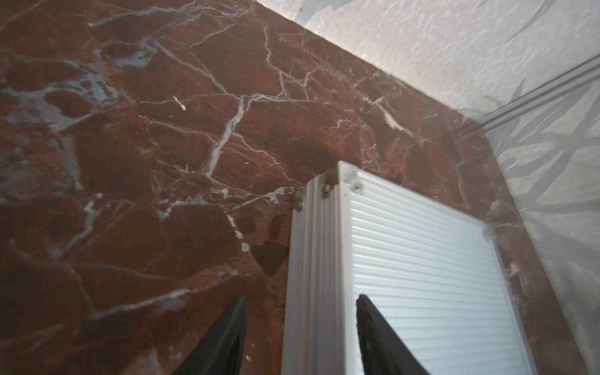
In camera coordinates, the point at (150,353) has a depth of 0.109 m.
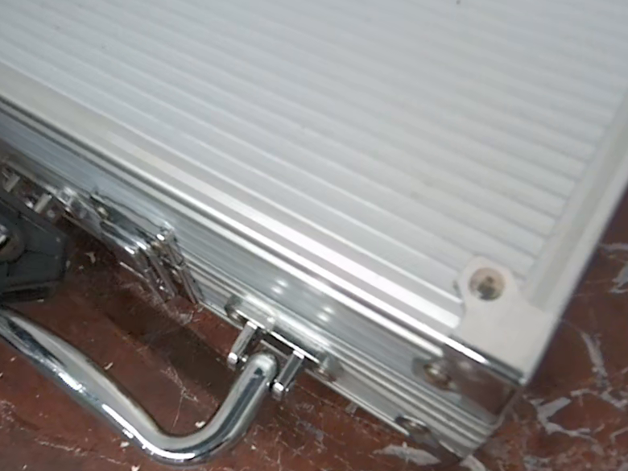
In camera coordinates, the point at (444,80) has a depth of 0.152 m.
